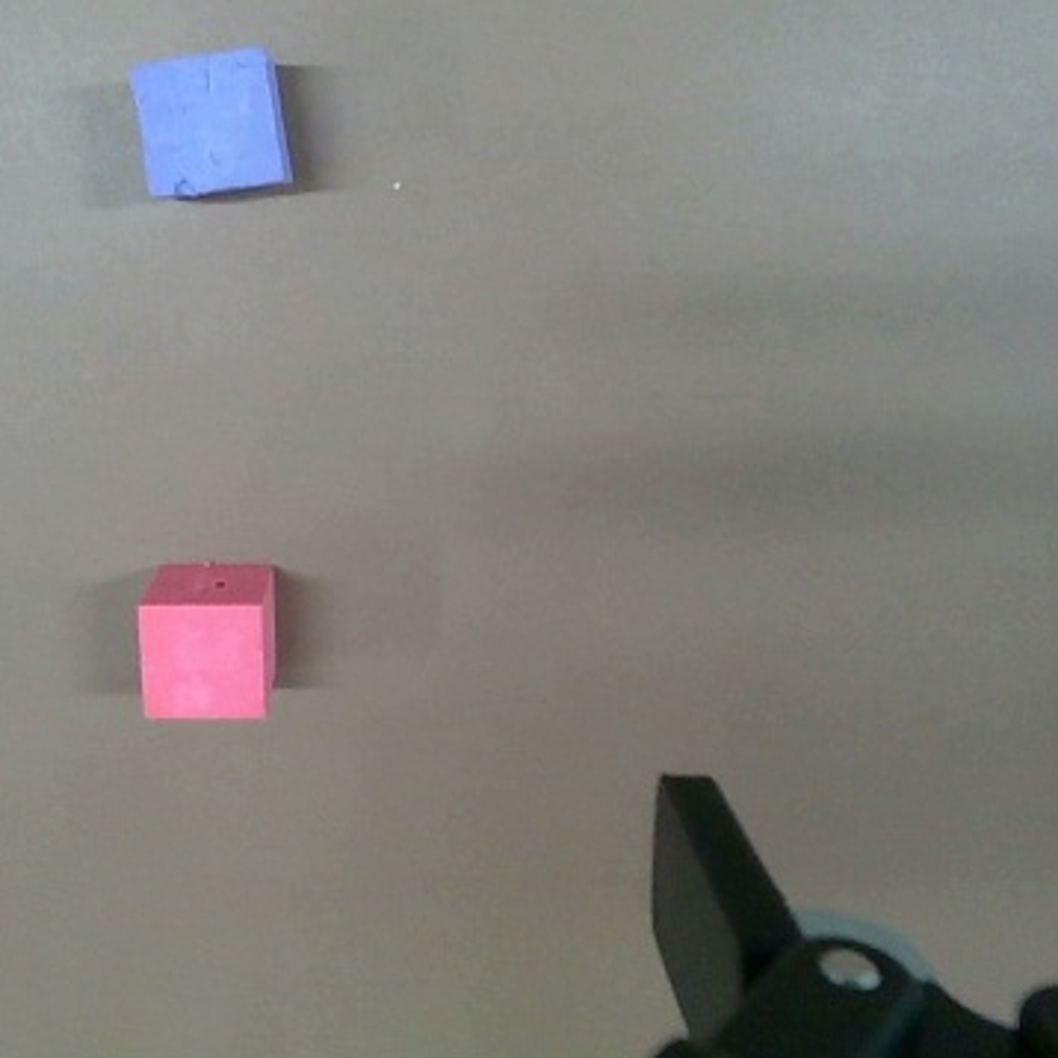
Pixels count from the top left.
<question>how far away is the red-pink cube at (208, 616) from the purple-blue cube at (208, 104)</question>
<answer>approx 23.8 cm</answer>
<question>Would a 10 cm slot accommodate the purple-blue cube at (208, 104) widthwise? Return a boolean.</question>
<answer>True</answer>
<question>What does the red-pink cube at (208, 616) measure across?</question>
<answer>About 6.4 cm.</answer>
<question>I want to know how far the red-pink cube at (208, 616) is from the camera.</question>
<answer>55.1 cm or so.</answer>
